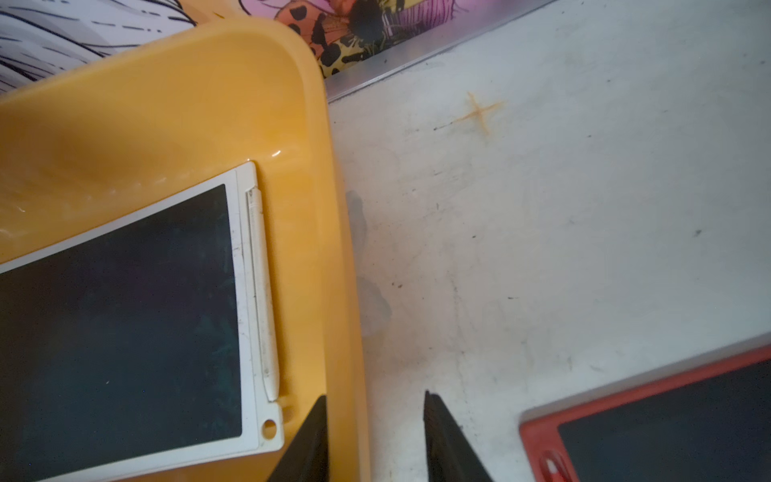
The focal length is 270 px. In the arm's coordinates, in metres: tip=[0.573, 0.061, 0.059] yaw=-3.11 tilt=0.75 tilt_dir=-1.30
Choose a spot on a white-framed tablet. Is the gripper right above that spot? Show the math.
White-framed tablet: pixel (137, 347)
Going straight down, the gripper lands at: (380, 406)
Gap right in the picture ≈ -0.160 m
Gap up in the picture ≈ 0.013 m
Picture right, in the arm's axes = (cos(yaw), sin(yaw)) = (cos(-3.11), sin(-3.11)) = (-1.000, -0.032)
Picture up, in the arm's axes = (-sin(yaw), cos(yaw)) = (0.032, -1.000)
Move = gap right × picture right + gap up × picture up = -0.160 × (-1.000, -0.032) + 0.013 × (0.032, -1.000) = (0.160, -0.008) m
Target = tip + move = (0.573, 0.061) + (0.160, -0.008) = (0.733, 0.053) m
Length of the move = √(0.160² + (-0.008)²) = 0.160 m
Lined up (within 0.02 m)? 0.160 ≥ 0.02, so no
